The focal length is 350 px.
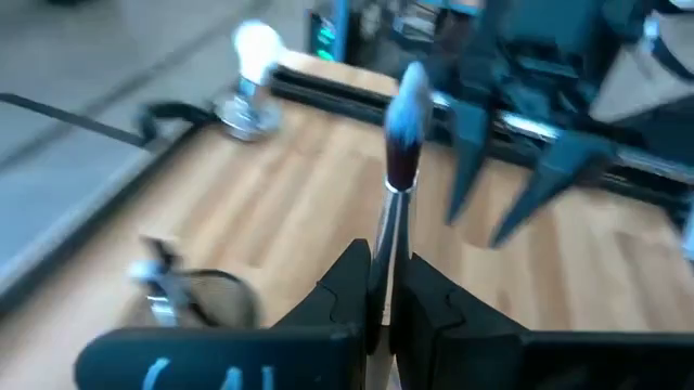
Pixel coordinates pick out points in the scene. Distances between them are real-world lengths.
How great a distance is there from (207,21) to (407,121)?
128.86 inches

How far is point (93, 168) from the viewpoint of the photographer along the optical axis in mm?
1568

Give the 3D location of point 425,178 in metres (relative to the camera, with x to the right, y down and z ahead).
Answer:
(0.113, -0.031, 0.525)

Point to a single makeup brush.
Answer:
(400, 141)

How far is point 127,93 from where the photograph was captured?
199.4 cm

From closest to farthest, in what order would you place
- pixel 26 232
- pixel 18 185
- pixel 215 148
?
pixel 215 148, pixel 26 232, pixel 18 185

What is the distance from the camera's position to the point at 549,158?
198 millimetres

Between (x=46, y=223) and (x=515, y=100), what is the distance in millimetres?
1713

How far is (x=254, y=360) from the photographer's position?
0.114ft

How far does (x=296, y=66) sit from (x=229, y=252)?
0.426 metres

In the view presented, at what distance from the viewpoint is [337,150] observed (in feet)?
1.779

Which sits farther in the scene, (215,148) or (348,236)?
(215,148)

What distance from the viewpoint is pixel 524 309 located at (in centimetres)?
39.3

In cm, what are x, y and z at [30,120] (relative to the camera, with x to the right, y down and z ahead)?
(-159.0, -39.0, 173.5)

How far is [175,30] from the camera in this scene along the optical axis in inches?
102.25

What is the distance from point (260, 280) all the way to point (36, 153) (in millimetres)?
1830

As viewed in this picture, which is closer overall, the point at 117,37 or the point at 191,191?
the point at 191,191

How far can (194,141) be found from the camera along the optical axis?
51.1 centimetres
